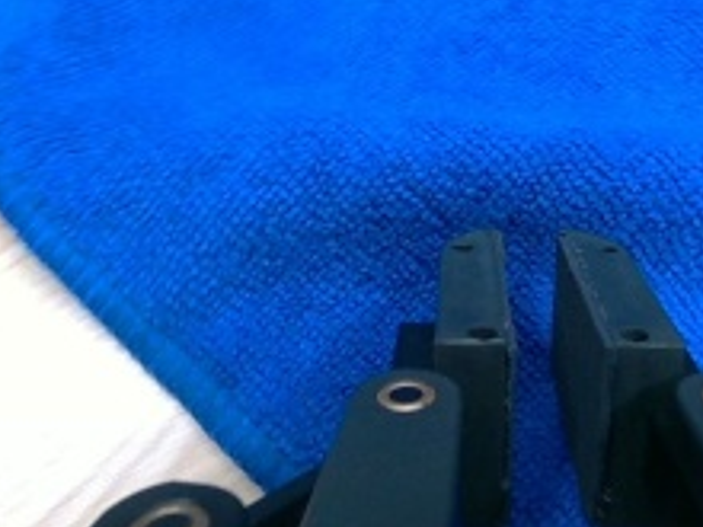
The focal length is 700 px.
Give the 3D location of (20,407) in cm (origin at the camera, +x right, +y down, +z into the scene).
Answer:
(-5.5, 2.4, 12.7)

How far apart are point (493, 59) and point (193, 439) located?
0.089 metres

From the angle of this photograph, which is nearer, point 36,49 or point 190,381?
point 190,381

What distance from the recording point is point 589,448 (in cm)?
7.8

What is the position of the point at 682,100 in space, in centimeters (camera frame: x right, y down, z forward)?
(6.5, -3.2, 12.8)

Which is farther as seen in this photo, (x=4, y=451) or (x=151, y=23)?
(x=151, y=23)

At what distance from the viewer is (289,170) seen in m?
0.116

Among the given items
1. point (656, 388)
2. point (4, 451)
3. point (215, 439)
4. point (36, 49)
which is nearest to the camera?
point (656, 388)

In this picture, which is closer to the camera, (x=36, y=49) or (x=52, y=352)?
(x=52, y=352)

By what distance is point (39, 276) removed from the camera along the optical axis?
120 mm

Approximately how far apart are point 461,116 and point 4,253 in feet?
0.259

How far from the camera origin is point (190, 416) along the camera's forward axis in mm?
105

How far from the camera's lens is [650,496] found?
74mm

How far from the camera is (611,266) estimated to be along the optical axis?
89 mm

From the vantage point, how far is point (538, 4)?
0.475 ft

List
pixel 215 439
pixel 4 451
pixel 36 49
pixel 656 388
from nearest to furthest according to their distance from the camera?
pixel 656 388 < pixel 215 439 < pixel 4 451 < pixel 36 49

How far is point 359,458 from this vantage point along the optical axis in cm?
6.2

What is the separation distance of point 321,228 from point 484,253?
0.096 feet

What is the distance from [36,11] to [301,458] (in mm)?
112

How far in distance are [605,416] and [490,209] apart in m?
0.048

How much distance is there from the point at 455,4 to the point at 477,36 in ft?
0.034

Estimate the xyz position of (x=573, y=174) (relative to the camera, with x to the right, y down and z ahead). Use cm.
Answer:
(3.7, -1.5, 11.3)

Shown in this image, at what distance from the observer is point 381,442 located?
6.4 cm
